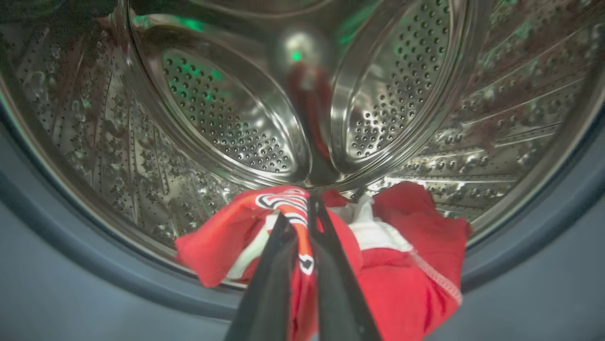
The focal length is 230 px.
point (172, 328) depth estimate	6.0 inches
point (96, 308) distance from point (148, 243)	2.2 inches
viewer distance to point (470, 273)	6.2 inches
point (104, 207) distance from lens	6.3 inches
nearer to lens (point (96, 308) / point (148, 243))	point (96, 308)
